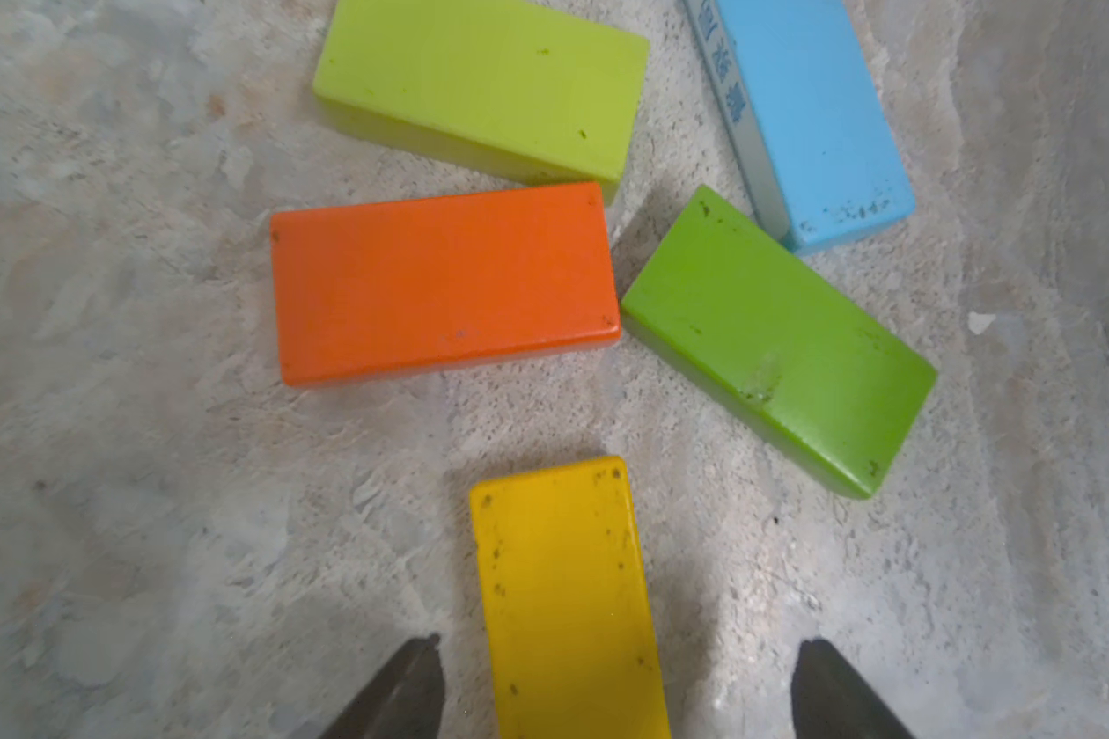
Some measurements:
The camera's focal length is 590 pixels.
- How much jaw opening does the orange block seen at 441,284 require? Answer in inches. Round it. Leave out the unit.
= 1
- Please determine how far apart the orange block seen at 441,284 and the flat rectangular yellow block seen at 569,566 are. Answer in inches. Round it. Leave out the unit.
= 2
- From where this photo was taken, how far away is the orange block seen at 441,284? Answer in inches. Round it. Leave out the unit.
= 4
